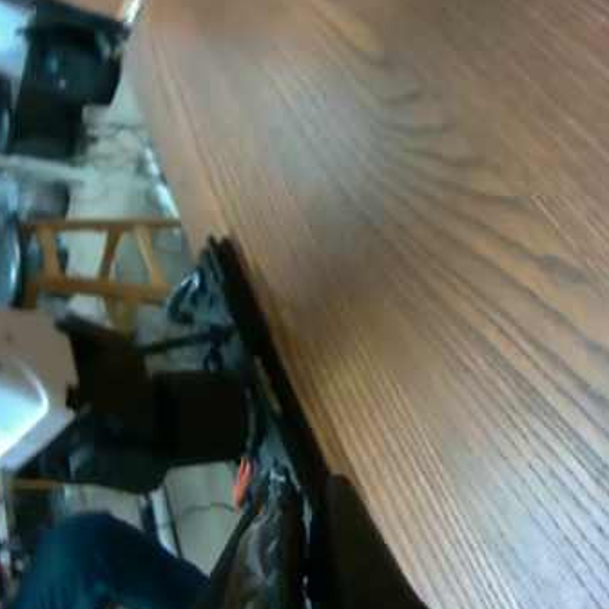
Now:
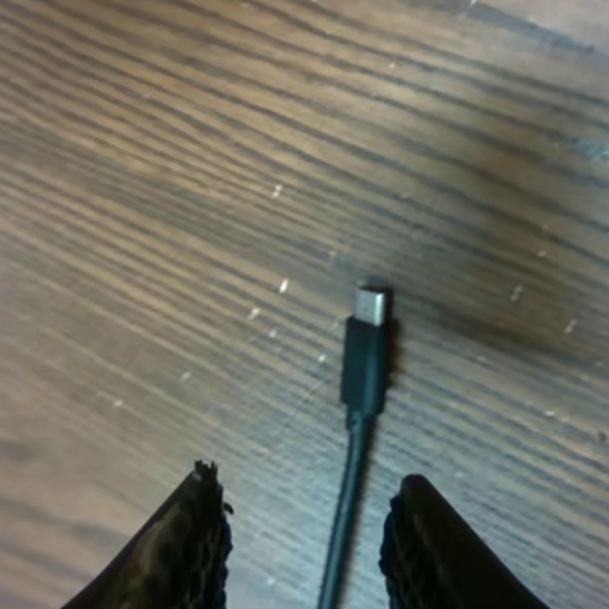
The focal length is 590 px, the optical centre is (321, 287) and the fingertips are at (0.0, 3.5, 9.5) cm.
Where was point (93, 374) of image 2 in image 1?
out of view
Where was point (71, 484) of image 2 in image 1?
[605, 312]
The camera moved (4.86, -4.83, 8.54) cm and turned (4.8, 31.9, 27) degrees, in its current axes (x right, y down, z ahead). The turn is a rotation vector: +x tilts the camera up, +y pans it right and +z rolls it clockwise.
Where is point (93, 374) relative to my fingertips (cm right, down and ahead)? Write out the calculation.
Match in image 1: out of view, so can't triangulate
Depth ≈ 16.5 cm
Right of the camera = (x − centre x) × depth / focal length = (93 − 321) × 16.5 / 590 = -6.4 cm
Down from the camera = (y − centre y) × depth / focal length = (374 − 287) × 16.5 / 590 = 2.4 cm
From the fingertips = (right, down, depth) − fingertips = (-6.4, 2.4, 16.5) − (0.0, 3.5, 9.5) = (-6.4, -1.1, 7.0) cm
Would closing now pinch that exact spot? no
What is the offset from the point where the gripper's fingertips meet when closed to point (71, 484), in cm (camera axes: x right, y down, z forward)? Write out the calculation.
Match in image 1: (605, 312)
Lens distortion: small
Corrected for the turn = (605, 312) rotated by (-4.8, -31.9, -27) degrees = (262, 310)
Parallax in x = 262 − 71 = 191 px
Pixels from centre = 262 − 321 = -59 px
Depth = (focal length × move right − pixels from centre × move ahead) / parallax = (590 × 4.86 − (-59) × 8.54) / 191 = (2867.4 − (-503.86)) / 191 = 3371.26 / 191 = 17.7 cm
Right of the camera = (x − centre x) × depth / focal length = (71 − 321) × 17.7 / 590 = -7.5 cm
Down from the camera = (y − centre y) × depth / focal length = (484 − 287) × 17.7 / 590 = 5.9 cm
From the fingertips = (right, down, depth) − fingertips = (-7.5, 5.9, 17.7) − (0.0, 3.5, 9.5) = (-7.5, 2.4, 8.2) cm
Would closing now pinch that exact spot? no
